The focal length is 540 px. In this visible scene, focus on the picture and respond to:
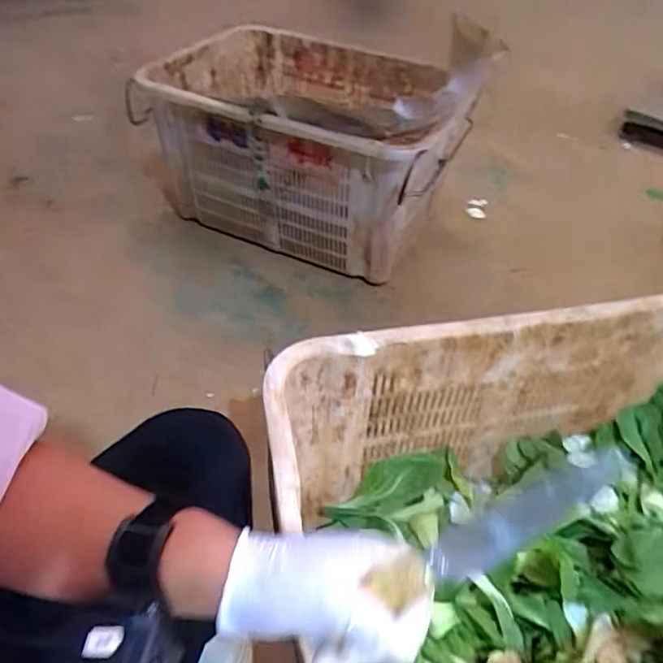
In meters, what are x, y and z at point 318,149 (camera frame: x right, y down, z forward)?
(-0.023, -0.337, 1.000)

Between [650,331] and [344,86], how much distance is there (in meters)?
0.962

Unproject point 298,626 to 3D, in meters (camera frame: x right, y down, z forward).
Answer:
(-0.018, 0.158, 0.291)

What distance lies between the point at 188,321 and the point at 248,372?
0.683ft

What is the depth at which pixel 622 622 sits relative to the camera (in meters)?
0.690

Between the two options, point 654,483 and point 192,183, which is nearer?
point 654,483

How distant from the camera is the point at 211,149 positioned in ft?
3.772

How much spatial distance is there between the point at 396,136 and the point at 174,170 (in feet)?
1.779

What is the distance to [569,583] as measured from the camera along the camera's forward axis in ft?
2.249

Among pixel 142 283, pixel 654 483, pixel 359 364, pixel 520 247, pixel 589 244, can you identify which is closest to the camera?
pixel 359 364

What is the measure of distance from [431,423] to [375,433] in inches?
3.22

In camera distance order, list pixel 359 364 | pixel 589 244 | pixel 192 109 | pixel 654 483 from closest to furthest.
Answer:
pixel 359 364 → pixel 654 483 → pixel 192 109 → pixel 589 244

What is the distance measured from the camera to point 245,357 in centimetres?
111.1

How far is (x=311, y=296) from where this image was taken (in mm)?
1265

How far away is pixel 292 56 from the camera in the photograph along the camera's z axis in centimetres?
130.6

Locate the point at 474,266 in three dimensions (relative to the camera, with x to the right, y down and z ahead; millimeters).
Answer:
(362, -163, 1366)

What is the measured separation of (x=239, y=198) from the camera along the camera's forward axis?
119.3 centimetres

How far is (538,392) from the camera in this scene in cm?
76.2

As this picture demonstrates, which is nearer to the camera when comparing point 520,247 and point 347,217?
point 347,217

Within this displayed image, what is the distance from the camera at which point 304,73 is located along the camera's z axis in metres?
1.347

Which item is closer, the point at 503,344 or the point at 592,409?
the point at 503,344

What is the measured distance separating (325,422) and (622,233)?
4.189ft

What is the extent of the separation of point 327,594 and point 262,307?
3.051ft
